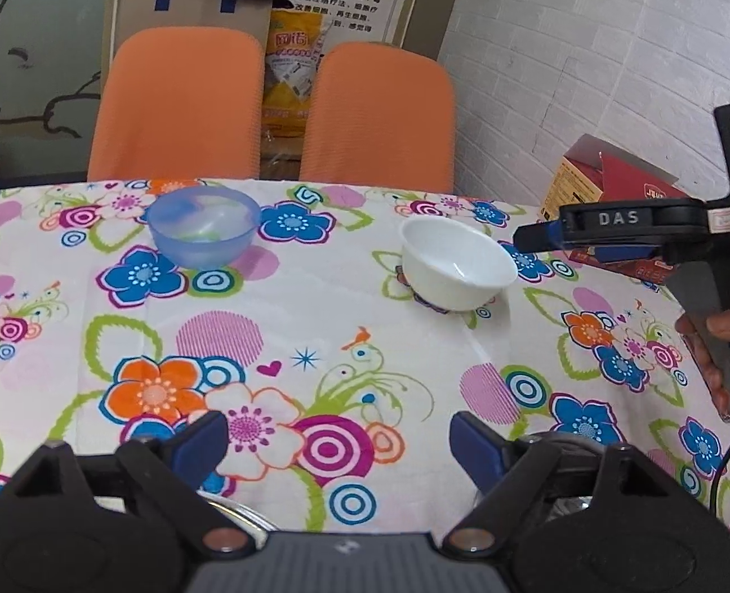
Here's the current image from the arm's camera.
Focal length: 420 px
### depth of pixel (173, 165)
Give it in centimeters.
Pixel (173, 165) sits about 79.2 cm away.

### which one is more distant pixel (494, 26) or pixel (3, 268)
Pixel (494, 26) is farther.

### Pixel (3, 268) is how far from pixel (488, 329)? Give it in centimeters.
Roughly 46.6 cm in a straight line.

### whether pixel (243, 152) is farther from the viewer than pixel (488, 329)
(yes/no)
Yes

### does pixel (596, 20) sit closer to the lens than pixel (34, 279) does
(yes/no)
No

